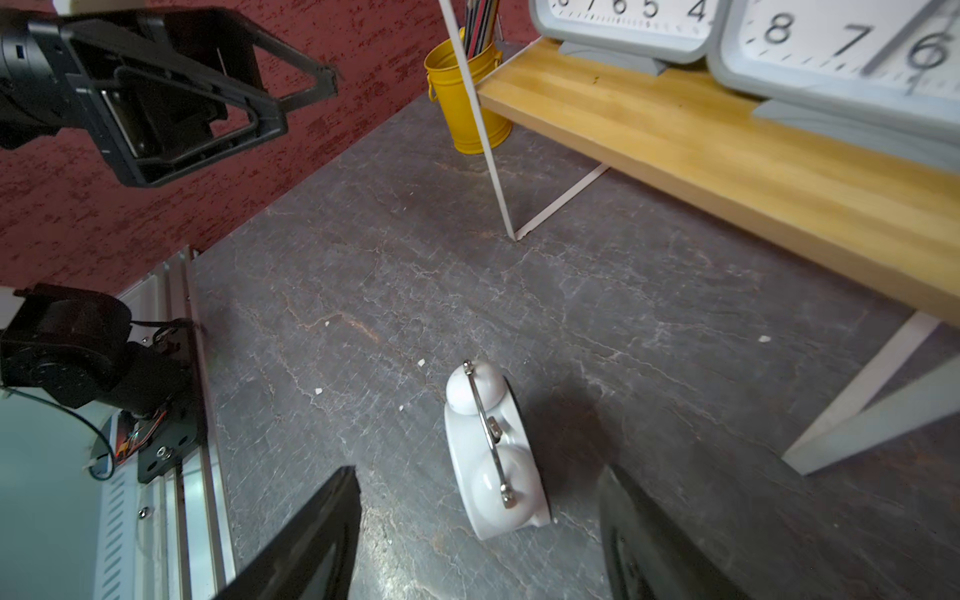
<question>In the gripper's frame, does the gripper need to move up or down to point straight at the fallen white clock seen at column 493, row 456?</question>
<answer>Move the gripper down.</answer>
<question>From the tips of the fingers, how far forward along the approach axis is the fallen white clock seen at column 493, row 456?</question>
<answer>Around 5.7 cm to go.</answer>
